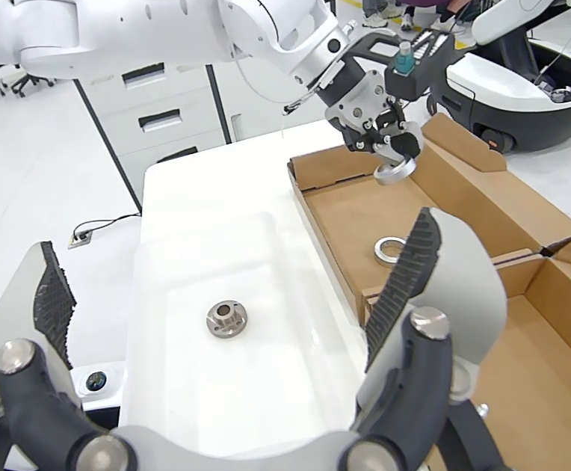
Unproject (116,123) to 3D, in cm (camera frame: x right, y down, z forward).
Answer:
(-50.4, -32.8, 99.2)

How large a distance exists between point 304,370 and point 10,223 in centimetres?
215.9

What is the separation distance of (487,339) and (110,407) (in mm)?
463

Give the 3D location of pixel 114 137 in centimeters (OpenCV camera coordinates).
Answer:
(-52.0, -29.5, 101.7)

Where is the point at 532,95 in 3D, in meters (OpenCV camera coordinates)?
(1.036, -0.591, 1.562)

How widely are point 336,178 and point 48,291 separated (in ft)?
2.017

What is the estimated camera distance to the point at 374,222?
1.962ft

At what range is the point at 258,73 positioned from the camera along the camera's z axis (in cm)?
101.6

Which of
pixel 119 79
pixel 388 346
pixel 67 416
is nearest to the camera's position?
pixel 67 416

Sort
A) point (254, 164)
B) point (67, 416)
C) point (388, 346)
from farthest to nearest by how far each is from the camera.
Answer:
point (254, 164) → point (388, 346) → point (67, 416)

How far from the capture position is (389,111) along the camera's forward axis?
0.434m

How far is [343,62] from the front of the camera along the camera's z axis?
39.0cm

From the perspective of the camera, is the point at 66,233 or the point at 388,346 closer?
the point at 388,346

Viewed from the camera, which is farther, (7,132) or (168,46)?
(7,132)

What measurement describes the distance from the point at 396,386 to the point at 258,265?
493 millimetres

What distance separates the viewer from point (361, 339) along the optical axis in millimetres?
456

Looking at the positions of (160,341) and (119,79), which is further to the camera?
(119,79)

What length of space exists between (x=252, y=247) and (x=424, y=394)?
20.82 inches

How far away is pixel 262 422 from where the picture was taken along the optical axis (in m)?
0.395

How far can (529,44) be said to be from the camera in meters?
1.745

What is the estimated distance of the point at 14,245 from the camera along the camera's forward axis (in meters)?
1.718

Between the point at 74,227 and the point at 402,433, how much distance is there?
2.011m

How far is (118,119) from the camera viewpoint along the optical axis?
0.986m
